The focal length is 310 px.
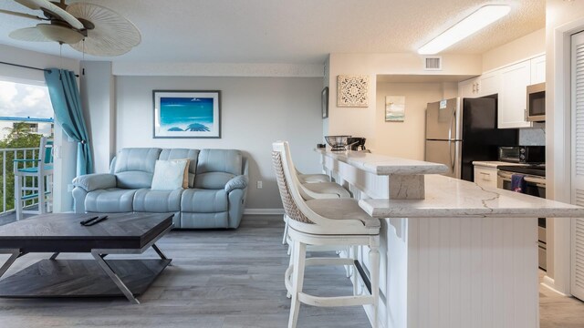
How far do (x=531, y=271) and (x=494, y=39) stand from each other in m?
3.19

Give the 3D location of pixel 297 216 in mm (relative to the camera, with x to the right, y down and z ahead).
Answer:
(32, 279, 1673)

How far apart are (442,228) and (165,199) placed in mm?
3317

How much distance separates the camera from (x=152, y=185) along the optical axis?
4.16 meters

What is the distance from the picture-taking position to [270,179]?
4891 millimetres

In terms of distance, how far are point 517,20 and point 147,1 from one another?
3.41m

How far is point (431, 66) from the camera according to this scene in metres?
4.14

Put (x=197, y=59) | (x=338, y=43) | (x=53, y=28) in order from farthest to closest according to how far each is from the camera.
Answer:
(x=197, y=59), (x=338, y=43), (x=53, y=28)

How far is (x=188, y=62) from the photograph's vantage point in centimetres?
471

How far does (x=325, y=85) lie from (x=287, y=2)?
1.96m

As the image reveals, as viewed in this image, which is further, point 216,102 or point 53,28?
point 216,102

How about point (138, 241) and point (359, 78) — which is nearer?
point (138, 241)

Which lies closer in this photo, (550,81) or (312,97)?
(550,81)

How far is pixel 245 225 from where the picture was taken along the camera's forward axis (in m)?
4.19

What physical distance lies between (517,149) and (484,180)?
1.87 feet

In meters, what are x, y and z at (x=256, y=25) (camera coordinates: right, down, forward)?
(-0.36, -1.41, 3.18)

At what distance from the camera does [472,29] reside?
313 centimetres

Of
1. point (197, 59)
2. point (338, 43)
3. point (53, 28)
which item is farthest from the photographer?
point (197, 59)

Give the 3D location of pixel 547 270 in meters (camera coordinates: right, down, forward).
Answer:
(2.02, 0.84, 2.48)

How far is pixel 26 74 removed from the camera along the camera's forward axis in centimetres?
406

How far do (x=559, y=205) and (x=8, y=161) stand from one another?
20.3 ft

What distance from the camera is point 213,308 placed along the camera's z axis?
2072 mm

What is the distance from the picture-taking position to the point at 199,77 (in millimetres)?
4820
